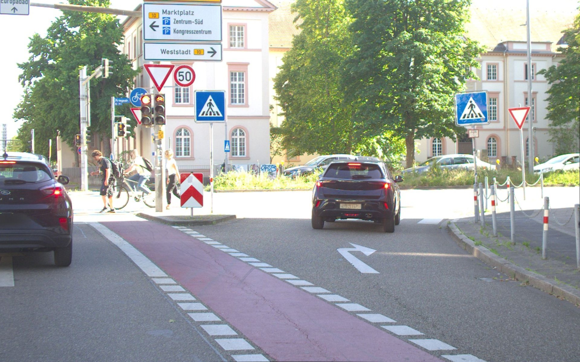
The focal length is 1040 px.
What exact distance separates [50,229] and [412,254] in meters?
6.54

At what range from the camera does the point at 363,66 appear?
2695 inches

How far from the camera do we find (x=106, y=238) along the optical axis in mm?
18556

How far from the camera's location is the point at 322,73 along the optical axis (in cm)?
7321

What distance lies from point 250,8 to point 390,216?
55.5 metres

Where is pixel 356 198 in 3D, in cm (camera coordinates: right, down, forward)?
(138, 44, 2109)

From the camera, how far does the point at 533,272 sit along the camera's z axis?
14.0 m

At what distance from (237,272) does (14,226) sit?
2962mm

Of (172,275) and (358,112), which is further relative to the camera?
(358,112)

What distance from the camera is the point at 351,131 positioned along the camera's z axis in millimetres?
75933

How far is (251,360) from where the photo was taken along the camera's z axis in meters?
7.87

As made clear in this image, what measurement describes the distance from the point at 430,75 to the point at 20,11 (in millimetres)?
44199

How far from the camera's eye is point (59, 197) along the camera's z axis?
13.4 metres

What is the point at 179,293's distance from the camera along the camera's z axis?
11570 millimetres

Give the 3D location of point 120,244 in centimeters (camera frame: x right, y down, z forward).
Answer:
(-281, 112, 1732)

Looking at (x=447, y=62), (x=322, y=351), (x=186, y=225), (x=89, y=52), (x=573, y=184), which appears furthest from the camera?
(x=89, y=52)

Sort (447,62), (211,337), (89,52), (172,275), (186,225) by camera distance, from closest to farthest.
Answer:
1. (211,337)
2. (172,275)
3. (186,225)
4. (447,62)
5. (89,52)

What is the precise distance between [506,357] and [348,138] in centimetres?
6720

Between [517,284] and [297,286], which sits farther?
[517,284]

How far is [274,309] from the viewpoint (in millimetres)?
10435

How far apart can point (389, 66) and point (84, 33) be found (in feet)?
76.3

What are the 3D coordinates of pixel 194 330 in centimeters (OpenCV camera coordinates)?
(-83, 136, 926)
